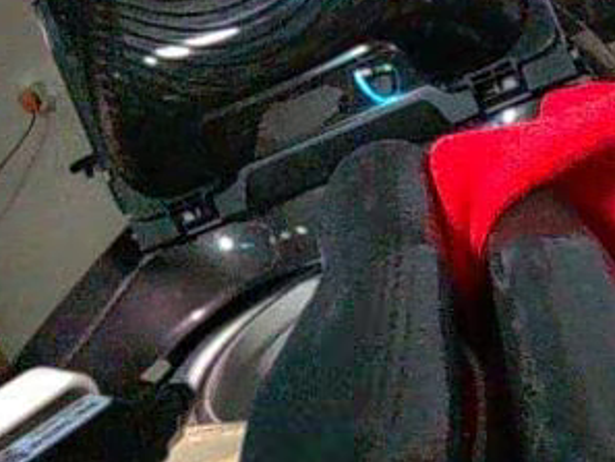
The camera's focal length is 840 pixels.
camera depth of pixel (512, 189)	7.9 cm.
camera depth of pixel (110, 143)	89.7 cm.
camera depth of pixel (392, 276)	7.0 cm.
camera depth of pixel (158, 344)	88.0 cm.
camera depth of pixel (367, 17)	76.7 cm.
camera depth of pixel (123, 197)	94.6 cm.
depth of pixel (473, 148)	8.4 cm.
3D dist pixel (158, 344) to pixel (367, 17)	39.2 cm.
